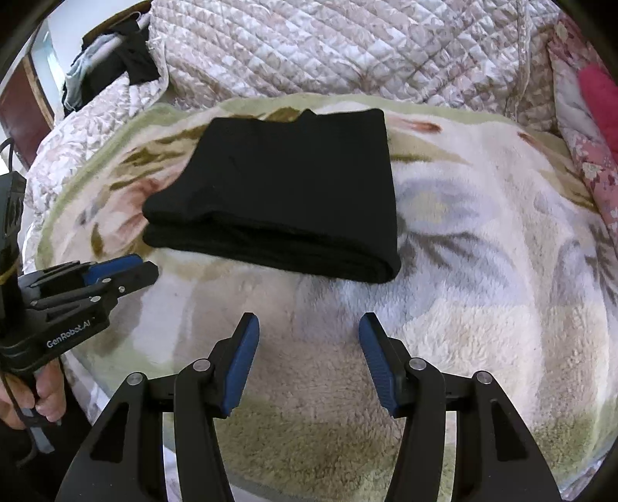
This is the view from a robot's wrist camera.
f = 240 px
From the camera, how far is the surface at (156,227) (mm)? Just the number. -> 172
What is the true 3D distance from the surface at (457,384) to the surface at (156,227) (mm)? Just the number. -> 225
Which of these two is further from the camera: the surface at (271,258), the surface at (249,445)? -> surface at (271,258)
